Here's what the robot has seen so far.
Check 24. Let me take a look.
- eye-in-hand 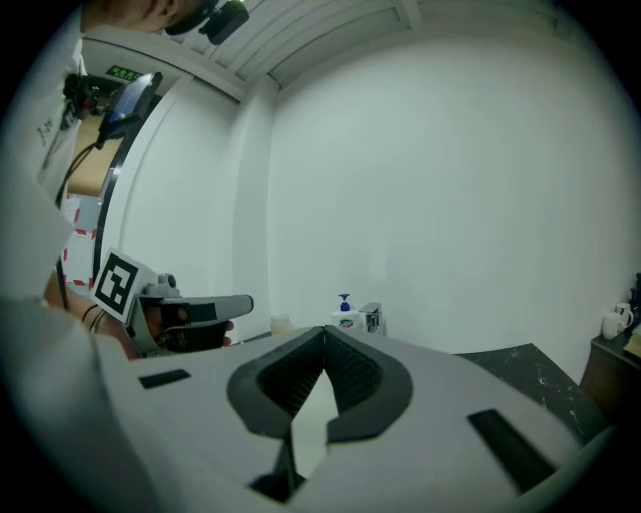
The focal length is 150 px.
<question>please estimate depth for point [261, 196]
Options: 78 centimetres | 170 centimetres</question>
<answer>78 centimetres</answer>
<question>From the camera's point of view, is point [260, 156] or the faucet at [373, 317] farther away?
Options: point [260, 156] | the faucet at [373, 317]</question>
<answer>point [260, 156]</answer>
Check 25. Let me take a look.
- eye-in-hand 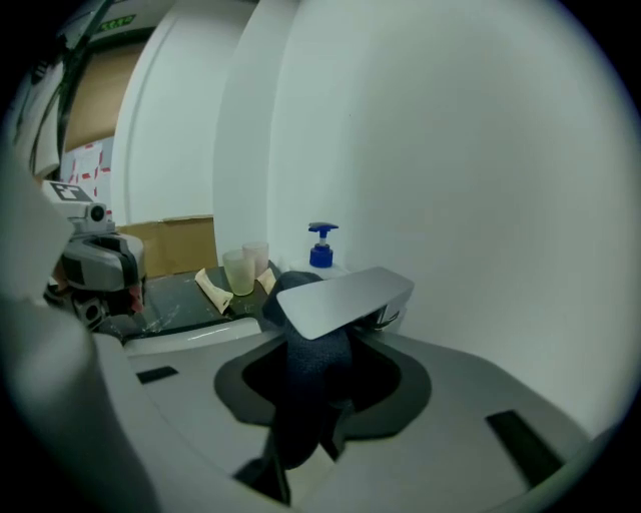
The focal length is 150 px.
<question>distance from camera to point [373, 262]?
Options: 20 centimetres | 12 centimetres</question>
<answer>20 centimetres</answer>
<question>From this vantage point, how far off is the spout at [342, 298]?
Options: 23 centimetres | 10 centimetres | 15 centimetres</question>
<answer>10 centimetres</answer>
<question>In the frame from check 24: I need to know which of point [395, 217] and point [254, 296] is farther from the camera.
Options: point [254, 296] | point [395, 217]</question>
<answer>point [254, 296]</answer>
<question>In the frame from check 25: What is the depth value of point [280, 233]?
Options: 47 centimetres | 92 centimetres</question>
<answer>47 centimetres</answer>
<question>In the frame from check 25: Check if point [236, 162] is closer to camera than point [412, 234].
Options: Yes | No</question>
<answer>No</answer>
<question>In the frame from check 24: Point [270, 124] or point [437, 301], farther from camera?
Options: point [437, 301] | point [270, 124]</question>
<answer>point [270, 124]</answer>
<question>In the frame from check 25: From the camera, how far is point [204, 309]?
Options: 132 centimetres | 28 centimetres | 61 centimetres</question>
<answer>28 centimetres</answer>
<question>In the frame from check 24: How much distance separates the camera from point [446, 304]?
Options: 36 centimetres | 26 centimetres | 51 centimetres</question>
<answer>36 centimetres</answer>
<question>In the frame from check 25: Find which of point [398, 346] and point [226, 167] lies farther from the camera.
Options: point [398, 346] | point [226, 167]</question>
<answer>point [226, 167]</answer>
